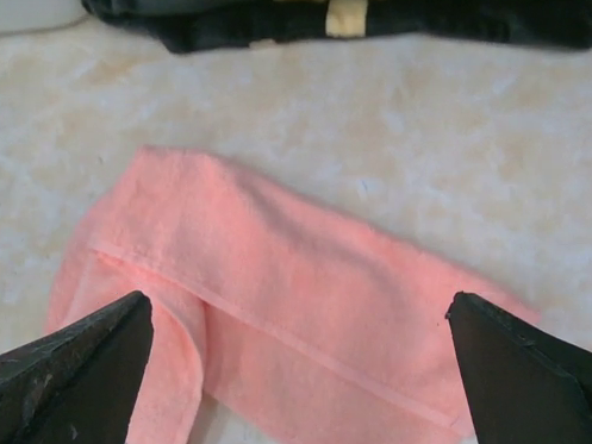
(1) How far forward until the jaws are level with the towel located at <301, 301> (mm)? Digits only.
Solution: 105
